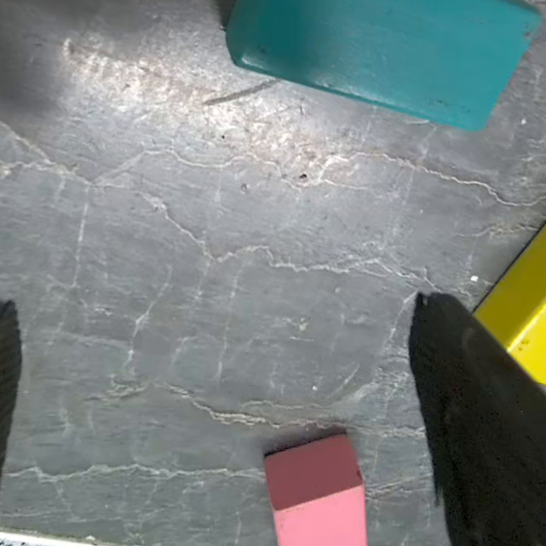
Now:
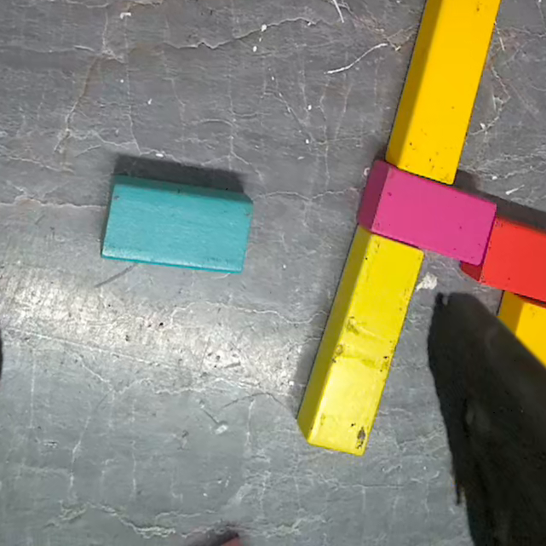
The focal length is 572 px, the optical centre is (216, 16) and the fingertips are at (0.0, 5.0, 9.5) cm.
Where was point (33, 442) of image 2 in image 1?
[77, 305]
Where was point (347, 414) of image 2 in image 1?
out of view
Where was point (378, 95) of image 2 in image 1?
out of view
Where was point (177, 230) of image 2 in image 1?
[391, 41]
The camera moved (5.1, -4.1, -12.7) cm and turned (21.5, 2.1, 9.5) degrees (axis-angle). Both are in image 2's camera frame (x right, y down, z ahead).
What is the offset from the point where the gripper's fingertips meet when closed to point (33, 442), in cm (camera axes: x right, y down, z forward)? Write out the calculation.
In image 1: (77, 305)
Lens distortion: small
With the camera's turn undone = (77, 305) rotated by (-21.5, -2.1, -9.5) degrees = (91, 696)
Disparity in y = 696 - 442 = 254 px
Pixels from centre = 696 - 16 = 680 px
Depth = (focal length * move down - pixels from centre * move ahead) / disparity = (572 * (-4.1) - 680 * (-12.7)) / 254 = (-2345.2 - (-8636)) / 254 = 6290.8 / 254 = 24.8 cm
Right of the camera ~ -7.9 cm
Down from the camera ~ 17.4 cm
From the fingertips = (right, down, depth) - fingertips = (-7.9, 17.4, 24.8) - (0.0, 5.0, 9.5) = (-7.9, 12.4, 15.3) cm
Between the fingers? no
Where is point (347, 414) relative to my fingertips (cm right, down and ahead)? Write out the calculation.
In image 1: out of view, so can't triangulate
Depth ~ 25.3 cm
Right of the camera ~ 5.8 cm
Down from the camera ~ 16.6 cm
From the fingertips = (right, down, depth) - fingertips = (5.8, 16.6, 25.3) - (0.0, 5.0, 9.5) = (5.8, 11.6, 15.8) cm
Between the fingers? no
